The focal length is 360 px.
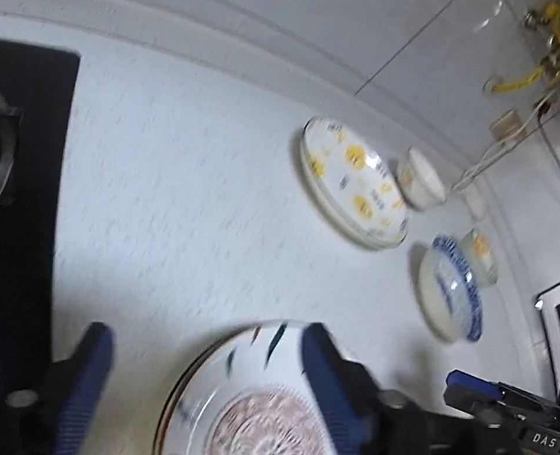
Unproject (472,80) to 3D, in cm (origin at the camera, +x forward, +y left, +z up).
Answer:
(63.7, -42.1, 30.1)

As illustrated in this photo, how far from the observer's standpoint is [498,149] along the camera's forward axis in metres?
0.954

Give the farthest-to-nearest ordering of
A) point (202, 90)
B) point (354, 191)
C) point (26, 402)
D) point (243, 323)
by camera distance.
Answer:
point (354, 191)
point (202, 90)
point (243, 323)
point (26, 402)

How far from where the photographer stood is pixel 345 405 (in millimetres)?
85

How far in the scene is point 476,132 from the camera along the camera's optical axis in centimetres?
83.9

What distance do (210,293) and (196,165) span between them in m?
0.144

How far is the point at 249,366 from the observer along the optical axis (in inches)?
11.70

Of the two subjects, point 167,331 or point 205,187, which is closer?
point 167,331

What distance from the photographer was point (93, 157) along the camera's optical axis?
11.70 inches

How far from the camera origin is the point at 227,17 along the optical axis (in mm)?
452

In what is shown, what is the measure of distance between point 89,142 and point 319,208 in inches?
11.83

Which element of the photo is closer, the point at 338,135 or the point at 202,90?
the point at 202,90

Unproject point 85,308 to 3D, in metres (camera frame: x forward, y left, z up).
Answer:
(0.233, 0.141, -0.060)

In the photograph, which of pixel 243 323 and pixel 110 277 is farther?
pixel 243 323

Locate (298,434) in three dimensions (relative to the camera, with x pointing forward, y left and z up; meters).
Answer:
(0.296, -0.025, -0.190)

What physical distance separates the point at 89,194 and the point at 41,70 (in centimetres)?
16.6

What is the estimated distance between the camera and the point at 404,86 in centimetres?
65.2

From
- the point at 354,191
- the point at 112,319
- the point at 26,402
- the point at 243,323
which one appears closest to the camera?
the point at 26,402

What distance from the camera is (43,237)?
229mm

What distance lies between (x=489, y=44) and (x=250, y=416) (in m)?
0.694

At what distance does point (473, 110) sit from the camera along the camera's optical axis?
744 millimetres

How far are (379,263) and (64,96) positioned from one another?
18.32 inches

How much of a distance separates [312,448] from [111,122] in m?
0.381
